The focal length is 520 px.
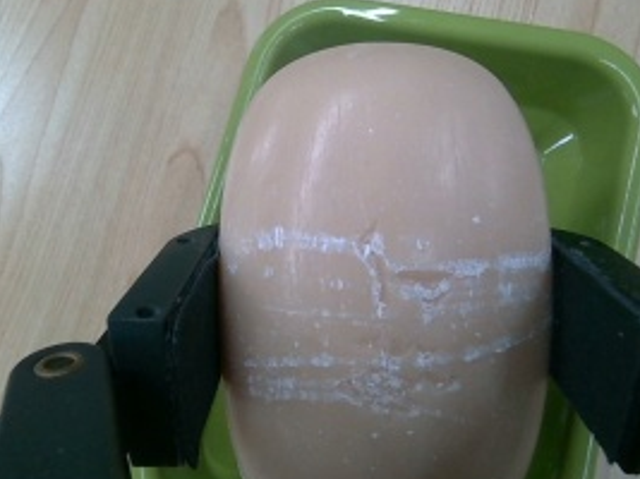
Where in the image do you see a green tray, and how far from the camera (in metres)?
(619, 101), 0.111 metres

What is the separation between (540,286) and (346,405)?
0.036 m

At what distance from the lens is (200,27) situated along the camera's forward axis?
0.173 m

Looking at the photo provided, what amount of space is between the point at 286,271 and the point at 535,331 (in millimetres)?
41

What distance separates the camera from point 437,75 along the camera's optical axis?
0.273 ft

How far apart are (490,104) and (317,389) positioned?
5.2 cm

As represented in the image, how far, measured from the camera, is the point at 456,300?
0.243ft

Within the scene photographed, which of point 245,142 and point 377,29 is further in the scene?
point 377,29

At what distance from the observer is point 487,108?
8.3 centimetres

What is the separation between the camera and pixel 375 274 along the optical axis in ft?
0.243

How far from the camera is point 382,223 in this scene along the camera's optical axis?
7.5 centimetres

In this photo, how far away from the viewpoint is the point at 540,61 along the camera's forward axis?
119mm

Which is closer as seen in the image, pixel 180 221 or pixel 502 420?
pixel 502 420

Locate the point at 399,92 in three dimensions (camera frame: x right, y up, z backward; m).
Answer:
(0.012, 0.023, -0.081)

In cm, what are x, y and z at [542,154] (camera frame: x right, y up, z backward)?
(5.9, 2.3, -13.8)

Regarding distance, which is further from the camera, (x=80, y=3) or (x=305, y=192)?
(x=80, y=3)

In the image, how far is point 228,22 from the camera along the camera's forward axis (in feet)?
0.563

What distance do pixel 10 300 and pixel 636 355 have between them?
6.72 inches
